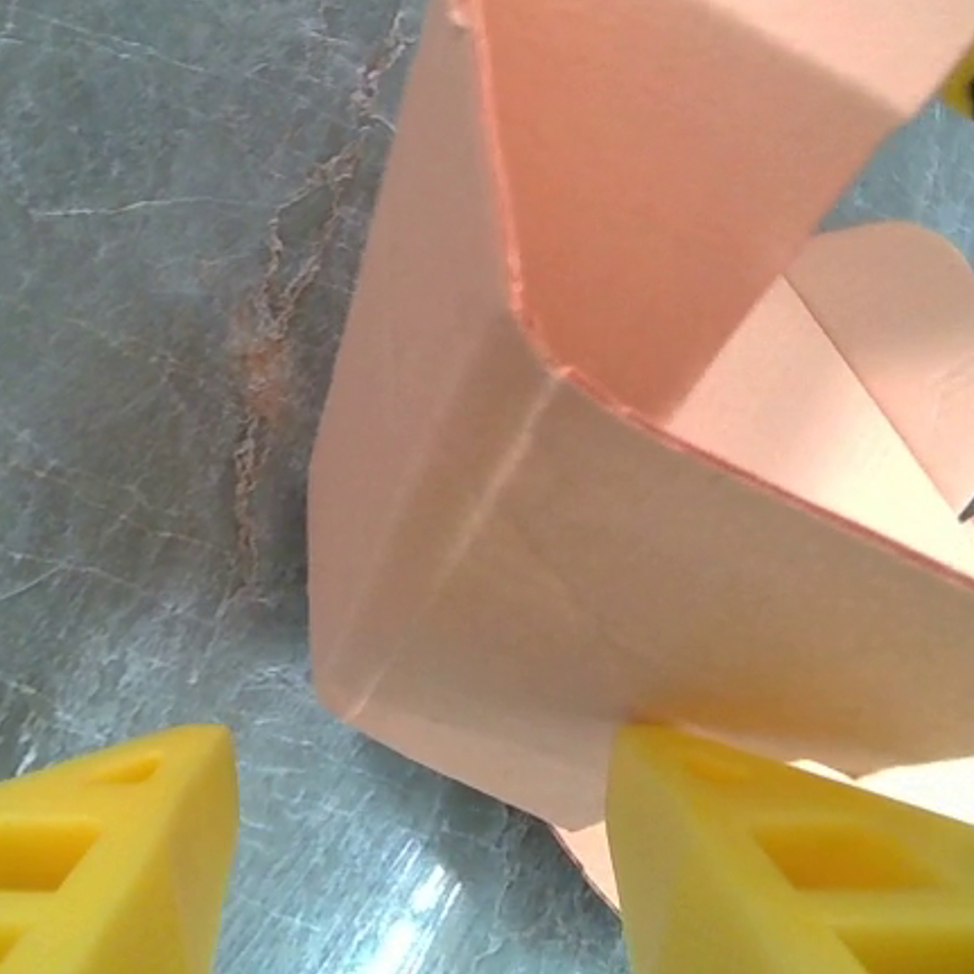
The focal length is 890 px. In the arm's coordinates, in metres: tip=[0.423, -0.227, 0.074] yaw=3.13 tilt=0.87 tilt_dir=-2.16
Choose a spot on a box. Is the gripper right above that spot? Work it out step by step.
Box: at (604, 570)
Spot straight below the gripper: (227, 730)
Offset right in the image ≈ -0.001 m
Offset up in the image ≈ 0.018 m
Image right, in the arm's axes = (cos(yaw), sin(yaw)) = (cos(3.13), sin(3.13)) = (-1.000, 0.012)
Image up, in the arm's axes = (-sin(yaw), cos(yaw)) = (-0.012, -1.000)
Move = offset right × image right + offset up × image up = -0.001 × (-1.000, 0.012) + 0.018 × (-0.012, -1.000) = (0.001, -0.018) m
Goal = tip + move = (0.423, -0.227) + (0.001, -0.018) = (0.424, -0.245) m
Length of the move = √(0.001² + (-0.018)²) = 0.018 m
Lined up (within 0.02 m)? 0.018 < 0.02, so yes
